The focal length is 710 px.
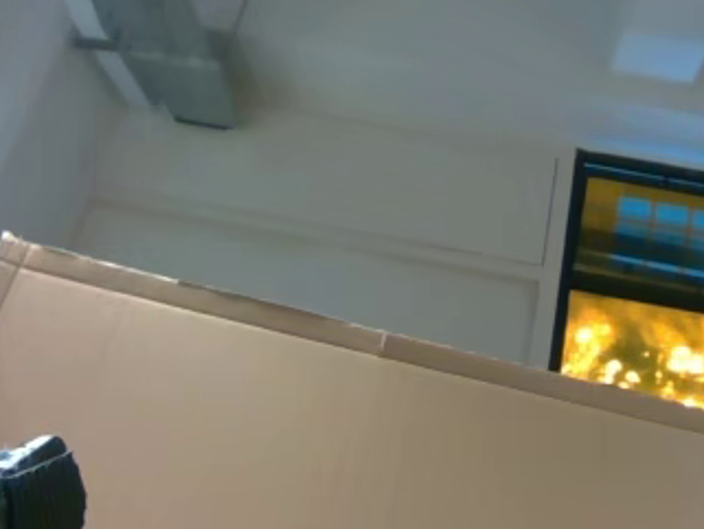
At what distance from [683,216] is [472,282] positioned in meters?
0.857

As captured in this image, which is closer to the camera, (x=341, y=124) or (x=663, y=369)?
(x=663, y=369)

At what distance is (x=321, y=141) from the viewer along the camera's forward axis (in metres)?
2.785

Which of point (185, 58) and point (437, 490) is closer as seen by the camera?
point (437, 490)

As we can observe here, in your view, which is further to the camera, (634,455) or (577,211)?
(577,211)

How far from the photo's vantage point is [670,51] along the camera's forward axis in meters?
2.038

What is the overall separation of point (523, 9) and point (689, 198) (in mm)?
960

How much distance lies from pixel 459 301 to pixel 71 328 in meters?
1.746

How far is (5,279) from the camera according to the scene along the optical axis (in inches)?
37.80

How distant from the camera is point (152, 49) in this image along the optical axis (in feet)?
8.651

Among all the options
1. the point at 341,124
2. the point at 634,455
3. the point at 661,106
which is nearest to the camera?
the point at 634,455

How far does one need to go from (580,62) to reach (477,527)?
1.943m

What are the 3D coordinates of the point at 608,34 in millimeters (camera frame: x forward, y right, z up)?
(2337, 891, 800)

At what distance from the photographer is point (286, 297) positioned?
103.26 inches

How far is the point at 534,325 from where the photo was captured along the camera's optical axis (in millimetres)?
2460

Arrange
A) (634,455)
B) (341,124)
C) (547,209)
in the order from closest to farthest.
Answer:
(634,455) → (547,209) → (341,124)

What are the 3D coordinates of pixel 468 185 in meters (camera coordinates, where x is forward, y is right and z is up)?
(2.638, 0.442, 0.297)

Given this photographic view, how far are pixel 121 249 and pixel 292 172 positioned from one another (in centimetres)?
68.9

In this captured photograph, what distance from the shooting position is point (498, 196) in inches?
102.56

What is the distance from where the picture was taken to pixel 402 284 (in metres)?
2.573

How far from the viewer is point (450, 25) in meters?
2.475

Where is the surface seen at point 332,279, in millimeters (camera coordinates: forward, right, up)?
(2618, -61, -53)

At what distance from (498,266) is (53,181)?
1.631 metres
